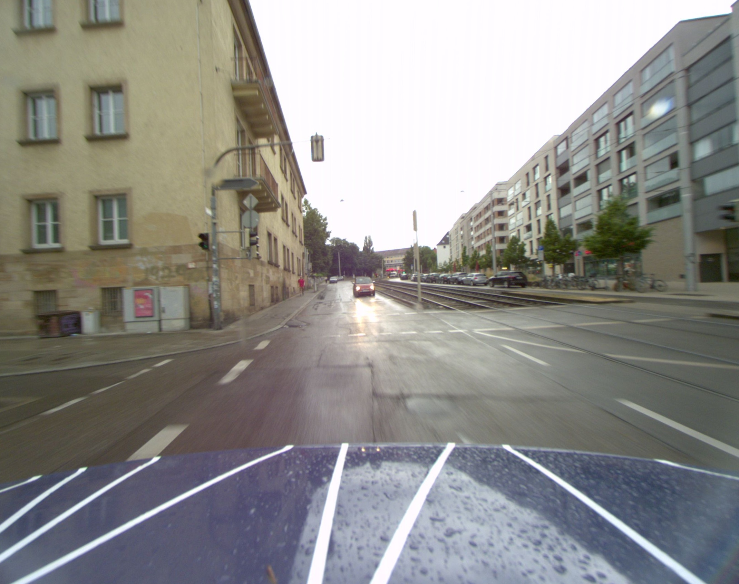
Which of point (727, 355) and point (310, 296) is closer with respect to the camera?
point (727, 355)

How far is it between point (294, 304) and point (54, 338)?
1134 cm

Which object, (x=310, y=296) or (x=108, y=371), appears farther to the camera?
(x=310, y=296)

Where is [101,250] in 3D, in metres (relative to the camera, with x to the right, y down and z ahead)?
(-8.98, -1.38, 9.76)

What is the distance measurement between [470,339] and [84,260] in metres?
12.7

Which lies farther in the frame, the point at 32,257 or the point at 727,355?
the point at 32,257

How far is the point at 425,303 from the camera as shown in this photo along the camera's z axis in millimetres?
20159

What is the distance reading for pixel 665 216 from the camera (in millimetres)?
28550

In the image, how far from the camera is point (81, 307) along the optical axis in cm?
987

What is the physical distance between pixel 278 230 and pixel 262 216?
4.56 m

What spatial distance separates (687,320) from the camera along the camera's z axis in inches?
432

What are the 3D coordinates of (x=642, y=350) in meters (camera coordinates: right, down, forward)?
(5.95, 1.27, 7.48)

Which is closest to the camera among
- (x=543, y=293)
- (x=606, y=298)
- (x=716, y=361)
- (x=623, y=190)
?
(x=716, y=361)

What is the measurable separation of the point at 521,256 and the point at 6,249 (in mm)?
44928

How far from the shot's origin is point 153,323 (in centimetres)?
954

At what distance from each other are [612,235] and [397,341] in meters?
21.9

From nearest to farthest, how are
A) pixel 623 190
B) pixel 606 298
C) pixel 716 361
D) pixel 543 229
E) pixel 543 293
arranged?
pixel 716 361 → pixel 606 298 → pixel 543 293 → pixel 623 190 → pixel 543 229

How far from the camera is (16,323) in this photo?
32.3 ft

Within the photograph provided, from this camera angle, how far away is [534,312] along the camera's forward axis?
15566mm

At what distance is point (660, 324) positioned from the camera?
1032 centimetres

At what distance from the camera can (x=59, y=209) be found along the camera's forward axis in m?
9.83

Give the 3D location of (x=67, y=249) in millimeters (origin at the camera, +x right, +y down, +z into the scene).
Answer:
(-10310, -1439, 9846)

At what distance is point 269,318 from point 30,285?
8079 millimetres
